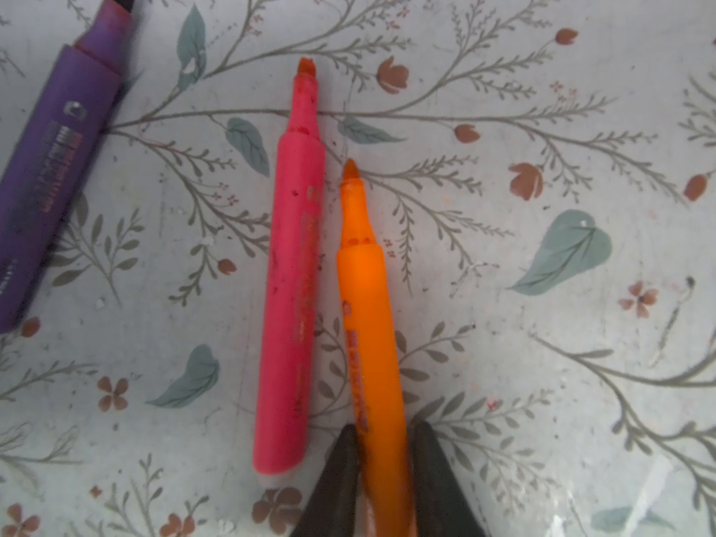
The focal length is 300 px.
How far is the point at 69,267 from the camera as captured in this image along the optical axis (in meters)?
0.12

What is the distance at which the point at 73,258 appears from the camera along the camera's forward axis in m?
0.12

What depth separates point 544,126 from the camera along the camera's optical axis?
93mm

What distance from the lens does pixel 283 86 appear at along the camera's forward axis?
0.11 m

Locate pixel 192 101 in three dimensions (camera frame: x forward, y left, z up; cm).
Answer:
(11.3, 5.8, 5.6)

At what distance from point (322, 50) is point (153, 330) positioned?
0.357 feet

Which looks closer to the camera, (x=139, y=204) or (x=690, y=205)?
(x=690, y=205)

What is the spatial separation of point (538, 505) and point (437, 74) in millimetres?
134

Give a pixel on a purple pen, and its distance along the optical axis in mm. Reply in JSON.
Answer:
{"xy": [33, 199], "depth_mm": 109}

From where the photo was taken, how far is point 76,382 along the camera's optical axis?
0.380 ft

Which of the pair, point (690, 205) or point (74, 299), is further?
point (74, 299)

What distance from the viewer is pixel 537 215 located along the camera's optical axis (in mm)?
93

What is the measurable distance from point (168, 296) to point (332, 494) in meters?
0.08

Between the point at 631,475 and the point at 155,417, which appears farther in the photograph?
the point at 155,417

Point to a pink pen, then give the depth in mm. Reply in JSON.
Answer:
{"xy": [291, 298], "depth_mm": 92}

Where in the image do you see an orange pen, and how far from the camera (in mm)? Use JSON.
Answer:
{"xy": [369, 326], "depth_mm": 87}

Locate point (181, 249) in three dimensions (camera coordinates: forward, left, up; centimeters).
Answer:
(11.2, 6.1, 0.6)

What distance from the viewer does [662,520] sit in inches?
3.29

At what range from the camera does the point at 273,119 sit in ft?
0.35

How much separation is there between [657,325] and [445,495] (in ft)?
0.27
